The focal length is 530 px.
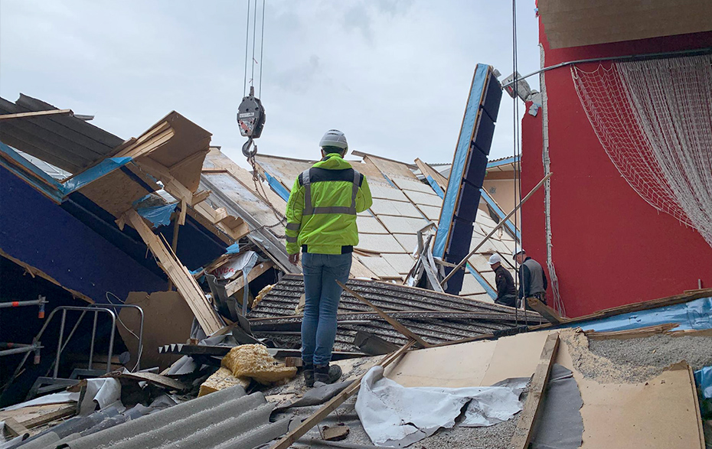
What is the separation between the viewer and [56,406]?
3271 millimetres

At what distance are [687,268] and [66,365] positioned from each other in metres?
6.39

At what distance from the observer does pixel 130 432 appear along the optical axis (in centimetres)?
240

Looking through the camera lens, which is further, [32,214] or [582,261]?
[582,261]

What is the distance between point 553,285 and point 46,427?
510cm

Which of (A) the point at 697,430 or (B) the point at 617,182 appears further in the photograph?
(B) the point at 617,182

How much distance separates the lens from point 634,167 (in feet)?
18.3

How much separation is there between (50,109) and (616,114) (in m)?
5.59

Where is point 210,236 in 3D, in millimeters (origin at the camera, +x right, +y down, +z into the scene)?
(-1879, 158, 6793)

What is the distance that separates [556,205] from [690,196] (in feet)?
4.60

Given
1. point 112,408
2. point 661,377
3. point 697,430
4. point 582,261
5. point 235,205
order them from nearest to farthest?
point 697,430, point 661,377, point 112,408, point 582,261, point 235,205

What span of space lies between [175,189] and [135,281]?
48.8 inches

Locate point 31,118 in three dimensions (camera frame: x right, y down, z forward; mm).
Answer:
(-2789, -915, 4535)

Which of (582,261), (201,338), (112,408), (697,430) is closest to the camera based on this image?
(697,430)

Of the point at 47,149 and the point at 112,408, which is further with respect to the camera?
the point at 47,149

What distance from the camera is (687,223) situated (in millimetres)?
5281

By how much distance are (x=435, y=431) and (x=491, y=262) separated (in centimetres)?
475

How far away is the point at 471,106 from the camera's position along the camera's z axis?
7.20 metres

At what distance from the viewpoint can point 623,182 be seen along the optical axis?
18.5ft

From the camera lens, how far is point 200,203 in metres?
6.54

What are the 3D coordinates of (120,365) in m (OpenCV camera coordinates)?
(-2.23, 1.34, 5.00)

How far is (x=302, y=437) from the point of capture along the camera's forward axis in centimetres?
238

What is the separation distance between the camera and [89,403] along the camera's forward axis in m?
3.08
